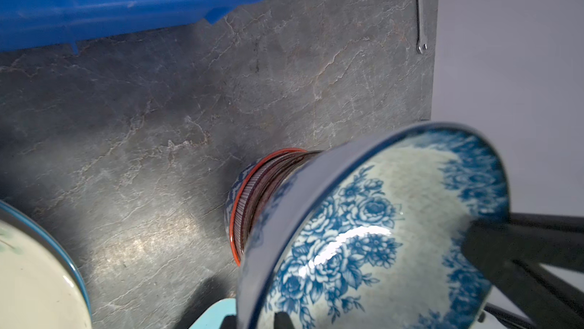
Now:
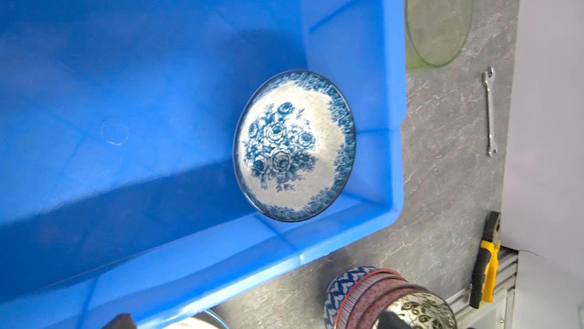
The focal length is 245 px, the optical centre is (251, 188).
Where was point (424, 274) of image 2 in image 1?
hidden
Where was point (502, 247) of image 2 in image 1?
hidden
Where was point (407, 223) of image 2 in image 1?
[333, 120]
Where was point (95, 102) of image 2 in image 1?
out of view
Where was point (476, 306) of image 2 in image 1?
hidden
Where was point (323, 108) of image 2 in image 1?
out of view
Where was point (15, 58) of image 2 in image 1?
out of view
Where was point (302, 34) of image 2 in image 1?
out of view
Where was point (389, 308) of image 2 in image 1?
[296, 180]
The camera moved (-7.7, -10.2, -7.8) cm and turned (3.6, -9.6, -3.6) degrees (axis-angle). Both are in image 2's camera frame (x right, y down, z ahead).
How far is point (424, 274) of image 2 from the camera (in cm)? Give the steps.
Same point in image 1: hidden, so can't triangulate
Depth by eye: about 40.5 cm
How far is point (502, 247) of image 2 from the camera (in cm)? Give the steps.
Same point in image 1: hidden, so can't triangulate
Depth by eye: about 52.5 cm
